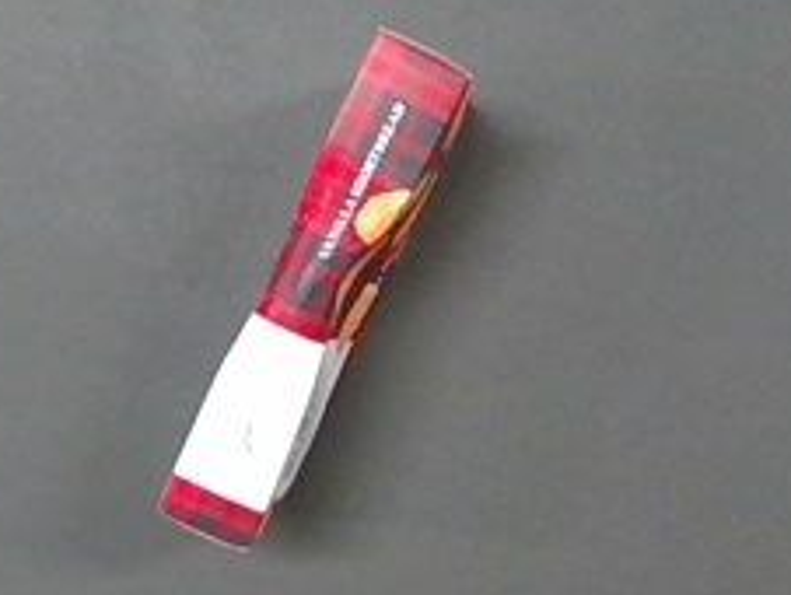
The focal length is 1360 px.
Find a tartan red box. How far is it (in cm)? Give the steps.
Location: (400, 117)
Opposite edges: (203, 535), (430, 54)
Size in the image = sqrt((430 - 203)^2 + (535 - 54)^2) = 532 px
Actual size ≈ 20.9 cm
Depth = focal length * actual size / size in the image = 1360 * 20.9 / 532 = 53.4 cm
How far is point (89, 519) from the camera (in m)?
0.652
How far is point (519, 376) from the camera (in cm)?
63.8
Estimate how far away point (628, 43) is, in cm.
61.1
